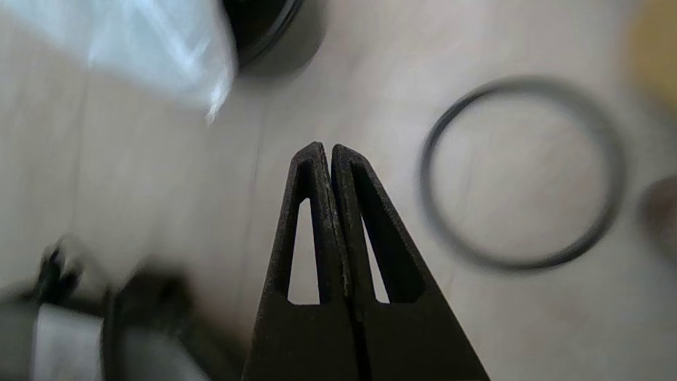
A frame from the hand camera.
Depth to the point at column 174, row 200, please. (Unit: inches) Roughly is fine. Digits only. -> 28
Depth to the point at column 599, row 100, please. (Unit: inches) Roughly is fine. Digits only. -> 24
Depth to the point at column 51, row 170, please. (Unit: inches) Roughly is fine. Digits only. -> 29
